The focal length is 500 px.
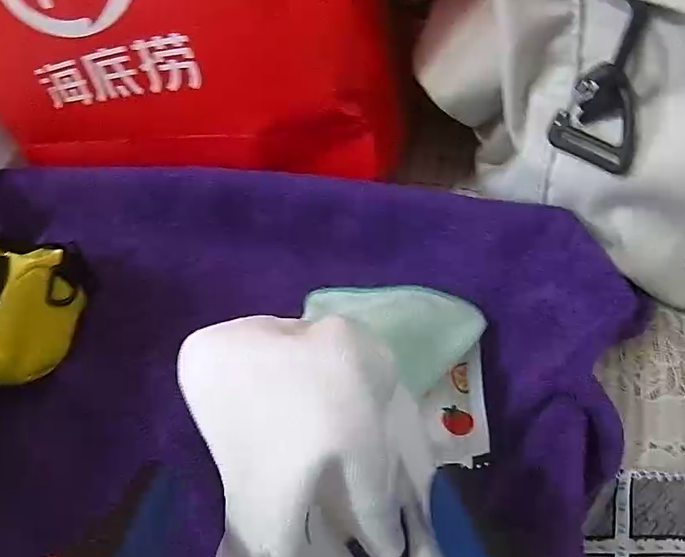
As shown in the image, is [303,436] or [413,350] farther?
[413,350]

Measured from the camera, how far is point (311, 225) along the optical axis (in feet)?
0.69

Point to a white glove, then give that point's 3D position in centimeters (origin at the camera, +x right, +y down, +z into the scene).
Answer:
[315, 464], at (-0.5, 3.8, 9.7)

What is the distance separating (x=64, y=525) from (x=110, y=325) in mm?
94

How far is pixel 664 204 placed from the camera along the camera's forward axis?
155 millimetres

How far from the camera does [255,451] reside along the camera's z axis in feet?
0.35

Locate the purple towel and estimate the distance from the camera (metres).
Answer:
[292, 243], 0.216 metres

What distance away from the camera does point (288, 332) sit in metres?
0.12

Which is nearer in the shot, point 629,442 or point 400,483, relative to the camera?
point 400,483

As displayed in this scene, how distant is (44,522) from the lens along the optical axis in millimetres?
153

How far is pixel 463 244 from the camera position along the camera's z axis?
191 mm

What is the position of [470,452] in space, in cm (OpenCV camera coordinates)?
(4.3, 5.7, 15.7)

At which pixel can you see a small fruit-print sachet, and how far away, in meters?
[459, 415], 0.165 meters

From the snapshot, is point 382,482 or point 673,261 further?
point 673,261

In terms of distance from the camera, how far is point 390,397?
0.12m

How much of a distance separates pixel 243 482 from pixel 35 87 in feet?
0.75

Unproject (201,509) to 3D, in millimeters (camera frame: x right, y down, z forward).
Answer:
(-48, 78, 154)

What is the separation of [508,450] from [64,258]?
201 millimetres

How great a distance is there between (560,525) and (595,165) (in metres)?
0.12

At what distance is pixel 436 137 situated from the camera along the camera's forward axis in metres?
0.27
